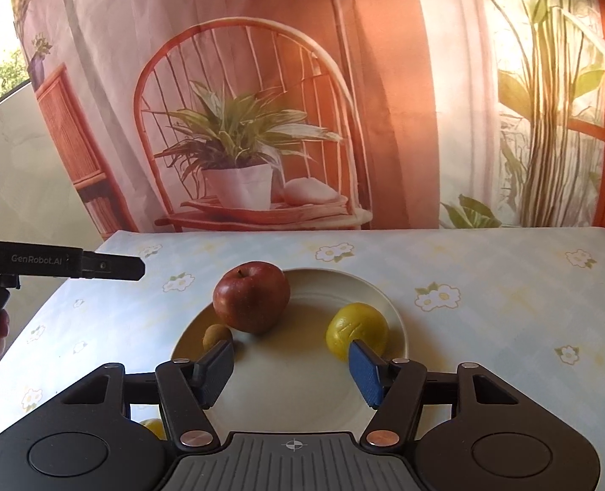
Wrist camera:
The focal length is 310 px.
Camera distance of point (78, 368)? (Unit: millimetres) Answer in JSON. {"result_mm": 289}
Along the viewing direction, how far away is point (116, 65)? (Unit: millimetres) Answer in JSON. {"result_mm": 448}
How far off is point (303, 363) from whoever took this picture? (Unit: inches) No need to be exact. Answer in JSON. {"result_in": 10}
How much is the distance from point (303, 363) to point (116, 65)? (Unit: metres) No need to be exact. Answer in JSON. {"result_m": 0.59}
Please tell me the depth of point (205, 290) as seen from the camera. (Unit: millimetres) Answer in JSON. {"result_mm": 365}
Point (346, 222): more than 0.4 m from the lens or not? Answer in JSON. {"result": true}
